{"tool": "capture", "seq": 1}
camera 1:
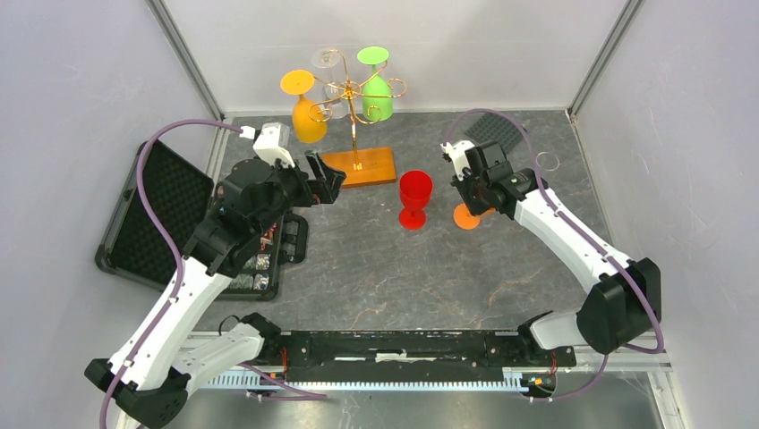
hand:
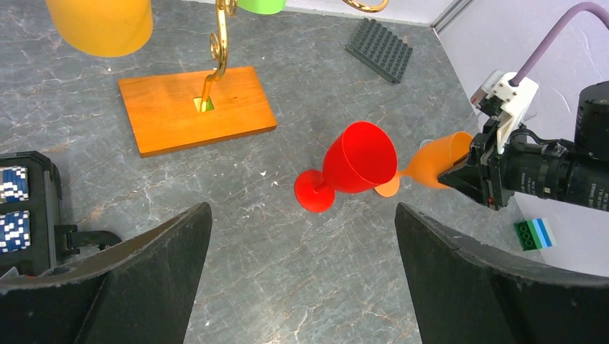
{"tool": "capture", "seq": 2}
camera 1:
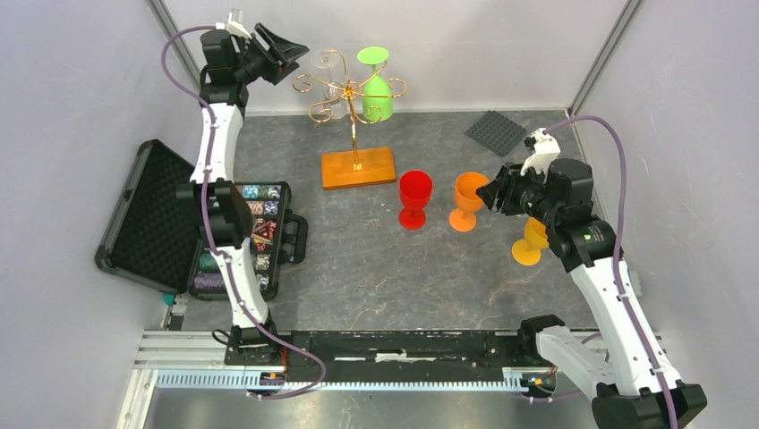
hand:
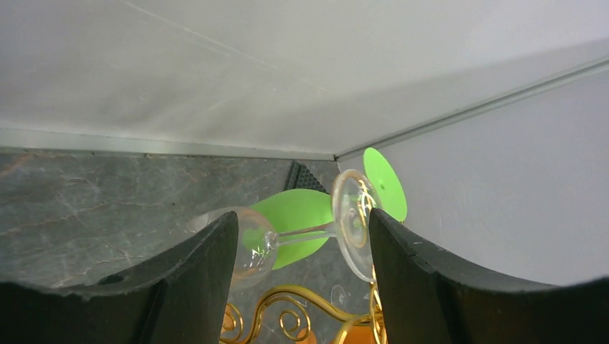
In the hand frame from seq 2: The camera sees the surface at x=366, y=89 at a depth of 53 centimeters.
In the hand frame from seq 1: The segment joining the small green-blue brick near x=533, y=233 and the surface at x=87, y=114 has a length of 87 centimeters.
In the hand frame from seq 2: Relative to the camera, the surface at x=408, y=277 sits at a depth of 9 centimeters.
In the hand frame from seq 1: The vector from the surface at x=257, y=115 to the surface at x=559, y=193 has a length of 41 centimeters.
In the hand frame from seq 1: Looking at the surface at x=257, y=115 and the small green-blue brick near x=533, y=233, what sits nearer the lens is the surface at x=257, y=115.
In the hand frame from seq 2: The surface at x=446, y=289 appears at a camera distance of 7 centimeters.
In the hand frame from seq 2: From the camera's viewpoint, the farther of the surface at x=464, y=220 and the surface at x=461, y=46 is the surface at x=464, y=220.
